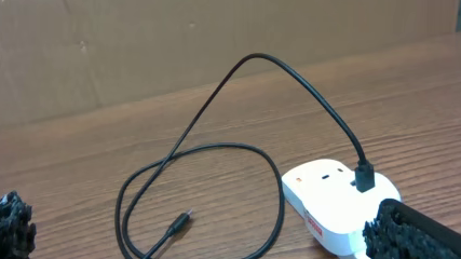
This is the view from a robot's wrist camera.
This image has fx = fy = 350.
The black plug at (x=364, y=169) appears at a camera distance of 10.0 inches.
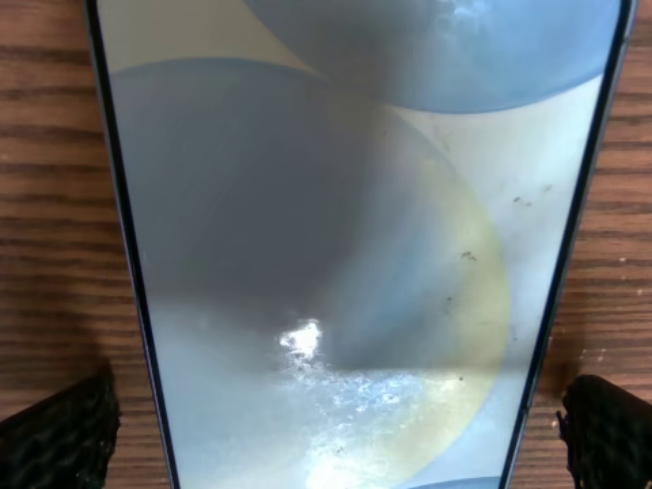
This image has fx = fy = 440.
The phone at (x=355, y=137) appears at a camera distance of 2.8 inches.
